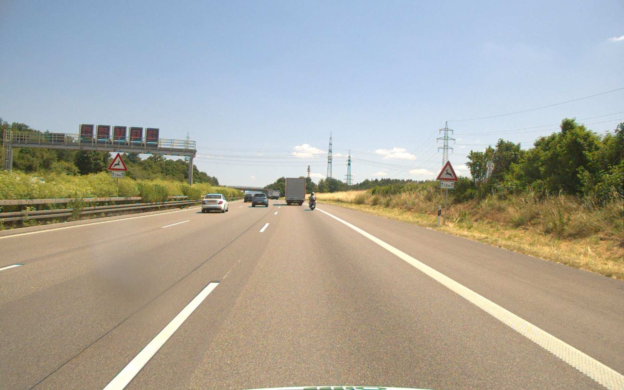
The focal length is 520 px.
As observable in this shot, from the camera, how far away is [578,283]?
30.1ft

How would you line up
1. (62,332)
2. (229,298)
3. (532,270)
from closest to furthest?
(62,332) → (229,298) → (532,270)

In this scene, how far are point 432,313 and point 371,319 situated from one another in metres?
0.90

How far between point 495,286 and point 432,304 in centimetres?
210

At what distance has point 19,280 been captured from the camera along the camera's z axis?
29.8 ft

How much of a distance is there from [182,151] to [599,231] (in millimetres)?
52029

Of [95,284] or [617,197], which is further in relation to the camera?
[617,197]

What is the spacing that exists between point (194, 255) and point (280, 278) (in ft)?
13.6

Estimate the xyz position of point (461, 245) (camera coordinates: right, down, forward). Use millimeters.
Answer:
(4345, 1540, 15743)

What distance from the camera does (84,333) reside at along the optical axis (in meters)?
5.78

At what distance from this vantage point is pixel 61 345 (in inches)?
206

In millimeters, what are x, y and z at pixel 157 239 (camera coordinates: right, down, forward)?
(-5233, 1495, 17224)

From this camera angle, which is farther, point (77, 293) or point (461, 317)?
point (77, 293)

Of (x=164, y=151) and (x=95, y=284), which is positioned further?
(x=164, y=151)

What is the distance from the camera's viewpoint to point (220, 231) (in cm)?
2027

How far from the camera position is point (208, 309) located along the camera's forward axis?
6.89m

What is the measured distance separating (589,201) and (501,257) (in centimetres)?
856

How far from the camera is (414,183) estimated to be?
169 feet

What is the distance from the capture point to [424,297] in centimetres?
780

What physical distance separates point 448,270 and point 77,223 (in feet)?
63.4

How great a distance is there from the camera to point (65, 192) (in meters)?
24.6

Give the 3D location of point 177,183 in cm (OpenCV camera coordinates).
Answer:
(-1353, -75, 5105)

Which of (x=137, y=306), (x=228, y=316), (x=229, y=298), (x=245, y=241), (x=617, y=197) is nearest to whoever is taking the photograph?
(x=228, y=316)
